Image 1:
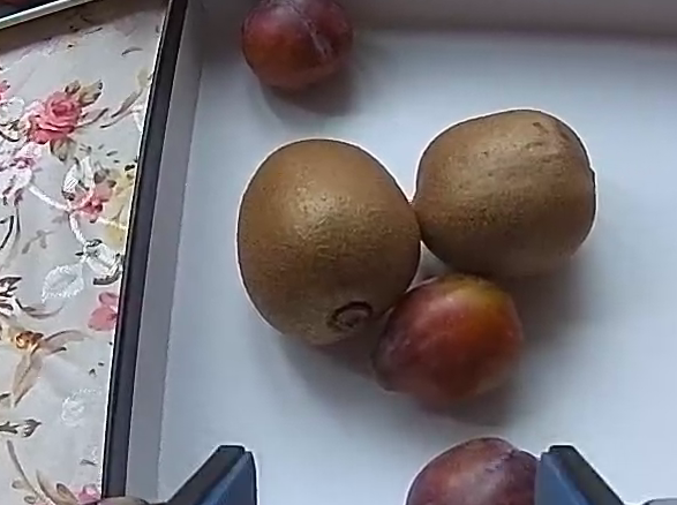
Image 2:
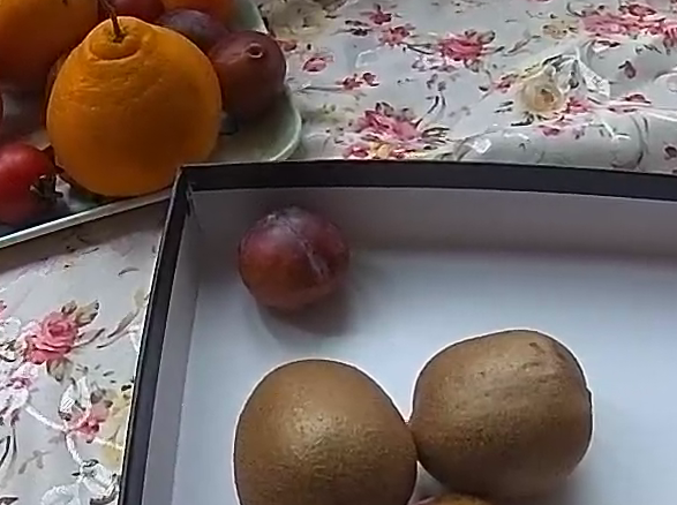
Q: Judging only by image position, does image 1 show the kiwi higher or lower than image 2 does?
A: higher
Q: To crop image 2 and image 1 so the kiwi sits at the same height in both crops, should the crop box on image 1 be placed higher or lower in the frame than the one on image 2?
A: higher
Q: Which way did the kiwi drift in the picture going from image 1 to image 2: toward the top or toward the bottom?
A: toward the bottom
